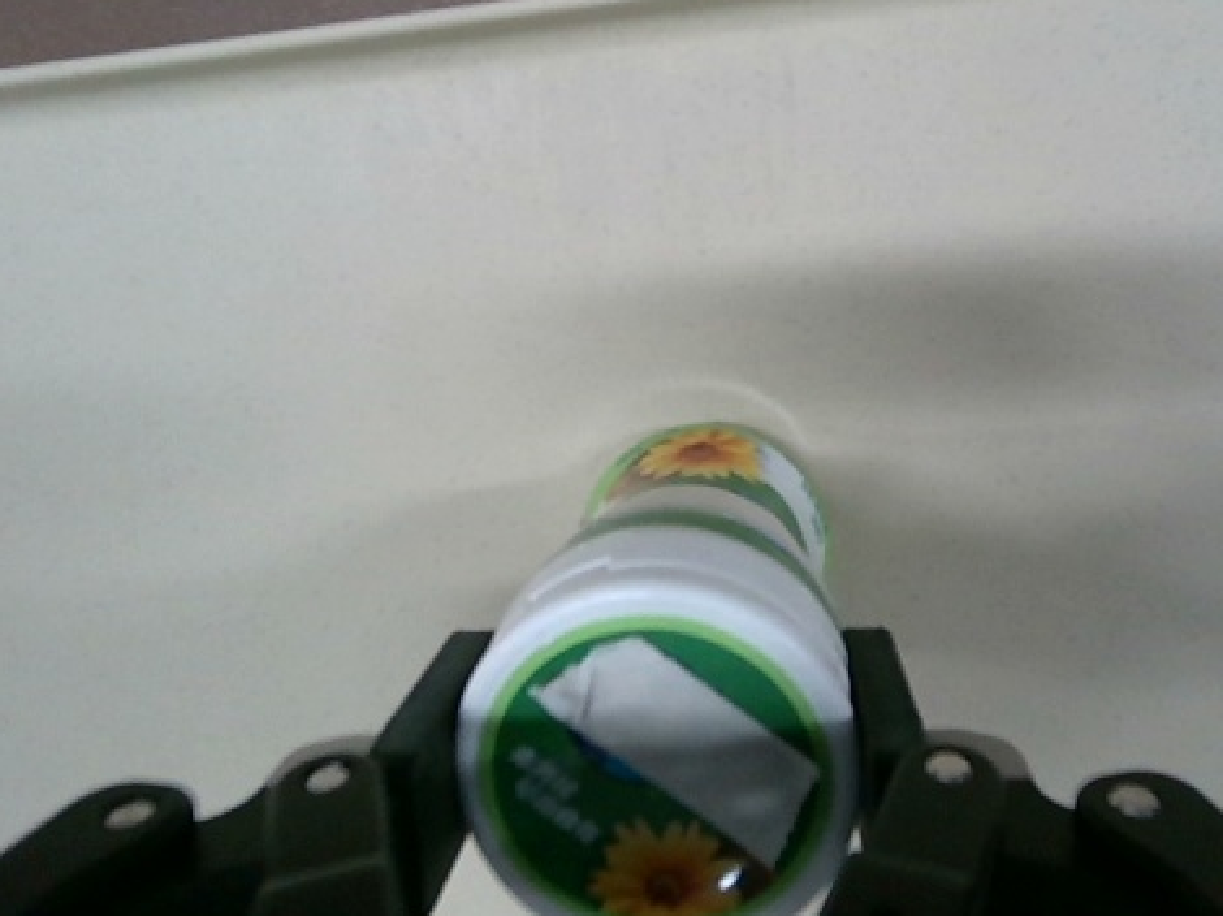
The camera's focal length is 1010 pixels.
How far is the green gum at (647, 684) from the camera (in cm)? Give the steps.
Real size ~ 4.9 cm
Edge pixels: (467, 684), (849, 684)
Size in the image = 849 - 467 = 382 px
Distance from the camera = focal length * real size / size in the image = 1010 * 4.9 / 382 = 13.0 cm
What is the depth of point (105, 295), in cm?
21.1
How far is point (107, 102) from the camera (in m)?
0.205
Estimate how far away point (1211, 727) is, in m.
0.217
